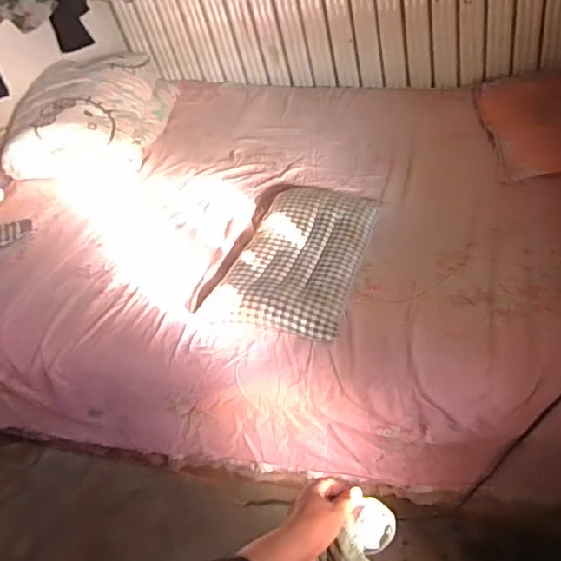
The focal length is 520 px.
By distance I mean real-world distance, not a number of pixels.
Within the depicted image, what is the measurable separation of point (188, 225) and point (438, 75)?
118.5 cm

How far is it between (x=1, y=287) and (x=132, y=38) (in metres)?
1.222

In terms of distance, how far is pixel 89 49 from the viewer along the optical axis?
2236 millimetres

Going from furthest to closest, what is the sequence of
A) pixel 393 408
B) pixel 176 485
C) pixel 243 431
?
1. pixel 176 485
2. pixel 243 431
3. pixel 393 408

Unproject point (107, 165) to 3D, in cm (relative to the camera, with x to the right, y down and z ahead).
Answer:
(-54.6, -39.2, 189.5)

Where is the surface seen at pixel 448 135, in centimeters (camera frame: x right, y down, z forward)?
(61.0, -51.7, 173.3)

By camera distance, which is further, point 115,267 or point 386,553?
point 115,267

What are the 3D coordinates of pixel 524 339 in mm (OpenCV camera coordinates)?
(559, 136, 1085)

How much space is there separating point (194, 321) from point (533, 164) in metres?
1.188

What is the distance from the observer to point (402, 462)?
1.205 metres

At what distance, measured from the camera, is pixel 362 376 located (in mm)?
1157

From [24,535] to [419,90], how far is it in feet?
6.422

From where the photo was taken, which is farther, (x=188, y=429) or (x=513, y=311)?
(x=188, y=429)

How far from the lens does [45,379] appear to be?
1.442m

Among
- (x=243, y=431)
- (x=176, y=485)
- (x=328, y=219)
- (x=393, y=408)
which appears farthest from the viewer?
(x=176, y=485)

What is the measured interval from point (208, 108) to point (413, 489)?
167.7 centimetres

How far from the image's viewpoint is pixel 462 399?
1.058 meters

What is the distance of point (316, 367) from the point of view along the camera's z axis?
1.200 m

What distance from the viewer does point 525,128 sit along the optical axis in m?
1.639

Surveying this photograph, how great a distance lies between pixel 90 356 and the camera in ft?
4.629

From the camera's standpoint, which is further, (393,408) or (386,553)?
(386,553)

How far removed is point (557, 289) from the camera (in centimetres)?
113.9

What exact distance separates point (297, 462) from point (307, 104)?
1.371 m
